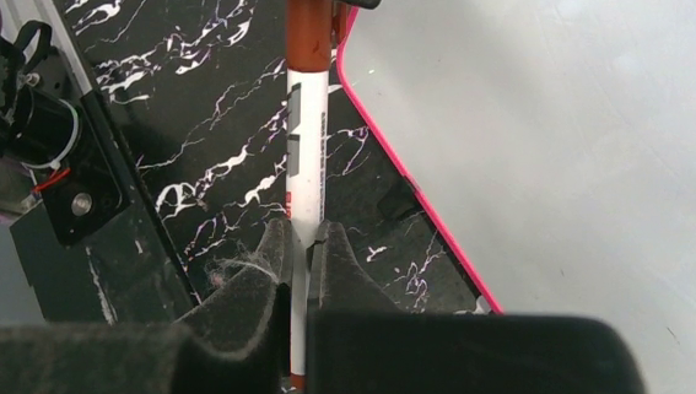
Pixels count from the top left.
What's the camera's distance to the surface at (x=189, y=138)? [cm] approx. 43.9 centimeters
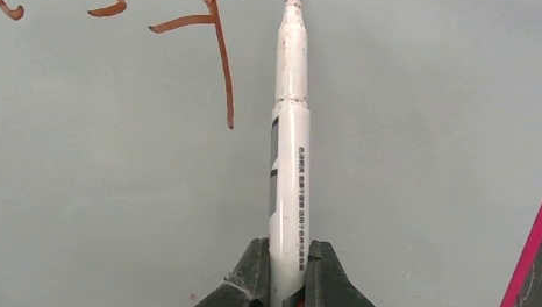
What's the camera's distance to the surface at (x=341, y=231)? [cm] approx. 21.3 centimeters
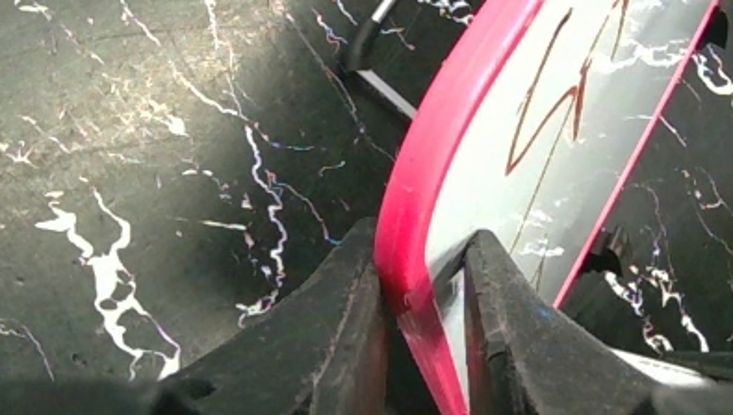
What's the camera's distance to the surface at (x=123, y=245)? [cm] approx. 32.1 centimeters
